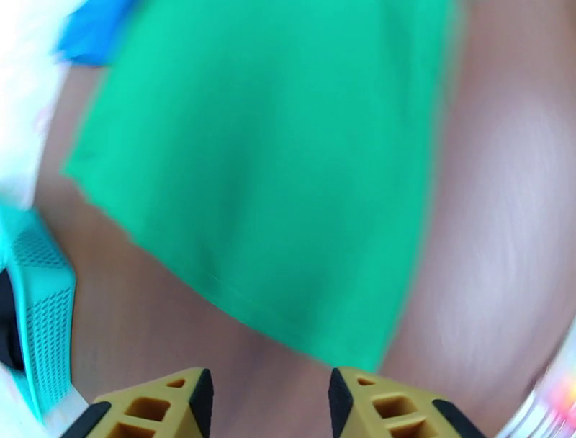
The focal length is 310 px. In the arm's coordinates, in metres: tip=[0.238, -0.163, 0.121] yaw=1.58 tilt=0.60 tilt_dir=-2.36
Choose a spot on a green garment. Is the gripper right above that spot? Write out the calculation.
Green garment: pixel (289, 179)
Going straight down, the gripper lands at: (352, 290)
Offset right in the image ≈ -0.045 m
Offset up in the image ≈ 0.072 m
Image right, in the arm's axes = (cos(yaw), sin(yaw)) = (cos(1.58), sin(1.58)) = (-0.009, 1.000)
Image up, in the arm's axes = (-sin(yaw), cos(yaw)) = (-1.000, -0.009)
Move = offset right * image right + offset up * image up = -0.045 * (-0.009, 1.000) + 0.072 * (-1.000, -0.009) = (-0.072, -0.046) m
New position = tip + move = (0.238, -0.163) + (-0.072, -0.046) = (0.166, -0.209) m
Length of the move = sqrt((-0.072)^2 + (-0.046)^2) = 0.085 m
Lined up (within 0.02 m)? 0.085 >= 0.02, so no
